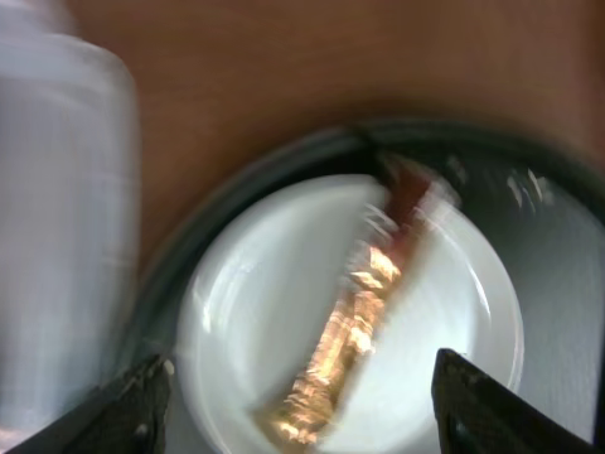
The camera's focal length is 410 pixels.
> Horizontally speaking, is the round black tray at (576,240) right of the tool tip?
Yes
> Please estimate how far the round black tray lies ahead of the gripper tips along its pointing axis. Roughly is fine. Say it as you would aloud.
One hundred fifty-five millimetres
